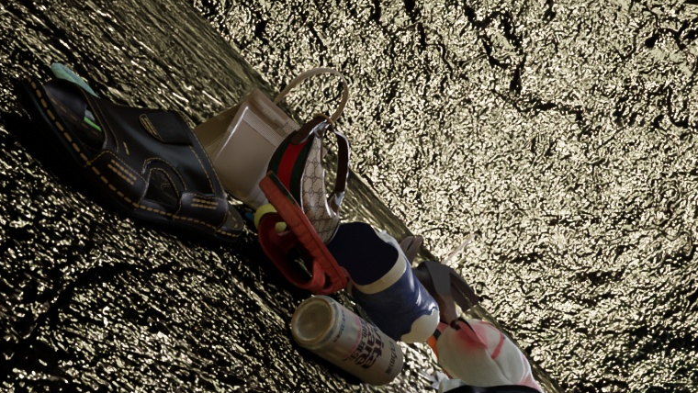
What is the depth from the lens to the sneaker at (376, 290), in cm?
108.1
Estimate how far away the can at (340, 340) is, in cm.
83.3
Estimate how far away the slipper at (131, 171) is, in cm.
71.1
